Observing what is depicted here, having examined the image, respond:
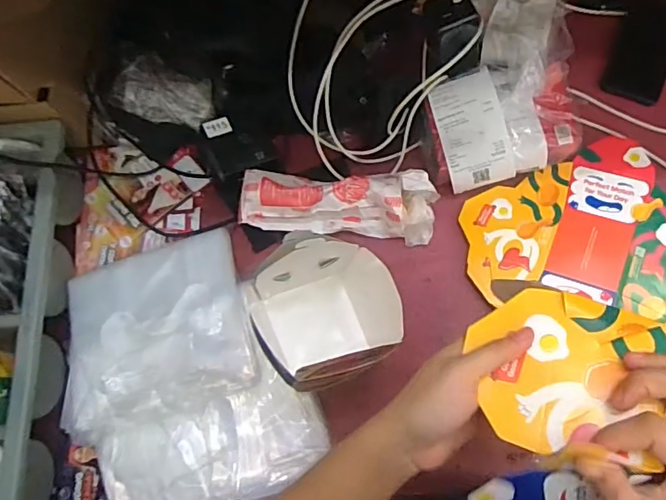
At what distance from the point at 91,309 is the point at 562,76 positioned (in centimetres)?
64.7

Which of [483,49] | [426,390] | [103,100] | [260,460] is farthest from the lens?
[103,100]

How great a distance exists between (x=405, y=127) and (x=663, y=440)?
487mm

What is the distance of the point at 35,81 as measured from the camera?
66.5 cm

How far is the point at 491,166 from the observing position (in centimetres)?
60.0

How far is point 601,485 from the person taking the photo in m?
0.234

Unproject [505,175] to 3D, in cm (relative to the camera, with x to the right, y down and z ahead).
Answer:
(21.6, -9.2, 60.6)

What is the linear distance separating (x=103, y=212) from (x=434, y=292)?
1.494 ft

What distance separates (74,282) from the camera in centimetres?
69.0

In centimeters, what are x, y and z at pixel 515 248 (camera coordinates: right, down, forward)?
(22.6, -0.2, 59.4)

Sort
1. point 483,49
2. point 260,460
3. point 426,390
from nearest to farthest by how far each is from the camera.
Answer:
point 426,390 < point 260,460 < point 483,49

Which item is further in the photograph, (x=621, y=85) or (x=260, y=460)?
(x=621, y=85)

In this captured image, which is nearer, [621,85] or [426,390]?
[426,390]

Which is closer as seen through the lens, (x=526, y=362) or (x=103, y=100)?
(x=526, y=362)

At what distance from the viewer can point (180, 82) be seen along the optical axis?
0.701 metres

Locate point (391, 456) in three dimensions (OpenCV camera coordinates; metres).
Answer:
(0.037, 0.125, 0.300)

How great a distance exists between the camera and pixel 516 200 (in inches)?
24.26

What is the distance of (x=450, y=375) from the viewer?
0.284 meters

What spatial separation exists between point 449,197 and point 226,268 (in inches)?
11.40

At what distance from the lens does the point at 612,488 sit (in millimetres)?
233

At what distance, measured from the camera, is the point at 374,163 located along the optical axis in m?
0.667

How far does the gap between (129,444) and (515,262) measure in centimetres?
48.9

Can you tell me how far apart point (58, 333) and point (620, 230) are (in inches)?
26.78
